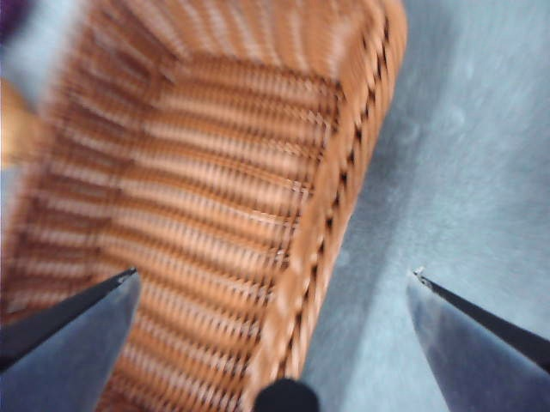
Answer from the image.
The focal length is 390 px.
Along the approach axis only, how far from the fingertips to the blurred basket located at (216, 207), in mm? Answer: 117 mm
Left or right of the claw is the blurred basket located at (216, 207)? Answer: left
